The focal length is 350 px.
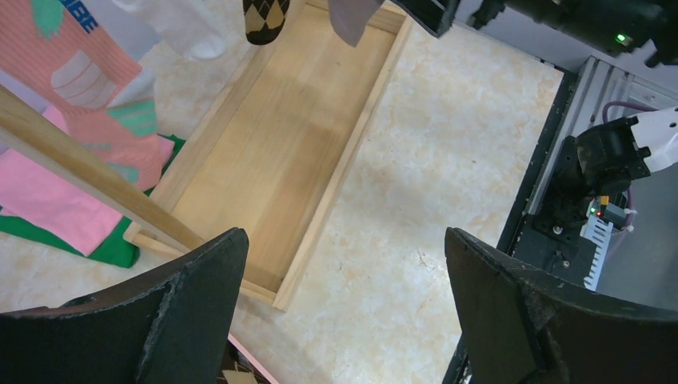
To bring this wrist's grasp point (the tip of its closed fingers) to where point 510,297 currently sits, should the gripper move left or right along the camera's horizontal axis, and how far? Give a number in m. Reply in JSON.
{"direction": "right", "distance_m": 0.043}

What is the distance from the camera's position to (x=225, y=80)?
624 millimetres

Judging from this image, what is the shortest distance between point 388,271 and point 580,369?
1.489ft

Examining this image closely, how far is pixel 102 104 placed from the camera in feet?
1.096

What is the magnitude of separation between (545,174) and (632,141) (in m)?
0.155

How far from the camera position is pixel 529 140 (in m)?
0.610

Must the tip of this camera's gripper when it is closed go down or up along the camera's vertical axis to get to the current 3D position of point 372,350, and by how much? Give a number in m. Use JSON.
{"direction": "down", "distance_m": 0.195}

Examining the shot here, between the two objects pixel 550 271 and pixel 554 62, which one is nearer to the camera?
pixel 550 271

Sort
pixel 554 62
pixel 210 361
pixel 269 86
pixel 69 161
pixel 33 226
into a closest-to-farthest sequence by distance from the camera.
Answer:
pixel 210 361
pixel 69 161
pixel 33 226
pixel 269 86
pixel 554 62

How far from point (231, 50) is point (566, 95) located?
65.3 cm

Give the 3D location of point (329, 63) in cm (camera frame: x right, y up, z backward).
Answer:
(-2.8, 24.0, -64.5)

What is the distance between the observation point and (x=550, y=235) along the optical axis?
0.534 m

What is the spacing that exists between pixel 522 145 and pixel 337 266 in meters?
0.390

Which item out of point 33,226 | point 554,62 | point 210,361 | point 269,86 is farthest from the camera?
point 554,62

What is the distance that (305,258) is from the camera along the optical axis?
46.4 centimetres

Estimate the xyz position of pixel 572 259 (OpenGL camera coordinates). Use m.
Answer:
(0.346, -0.103, -0.521)

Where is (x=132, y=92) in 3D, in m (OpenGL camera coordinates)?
(-0.215, 0.101, -0.347)

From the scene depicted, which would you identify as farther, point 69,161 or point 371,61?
point 371,61

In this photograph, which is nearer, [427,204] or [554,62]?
[427,204]

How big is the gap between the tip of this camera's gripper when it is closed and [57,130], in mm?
167

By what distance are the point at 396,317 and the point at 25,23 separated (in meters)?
0.484

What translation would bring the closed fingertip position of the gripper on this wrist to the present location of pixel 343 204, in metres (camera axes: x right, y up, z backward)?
(-0.002, 0.000, -0.396)

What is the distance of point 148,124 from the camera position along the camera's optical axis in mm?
389

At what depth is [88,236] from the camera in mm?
466

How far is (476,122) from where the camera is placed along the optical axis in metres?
0.619

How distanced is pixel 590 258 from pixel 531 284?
0.556 m

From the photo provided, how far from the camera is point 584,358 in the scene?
0.062 m
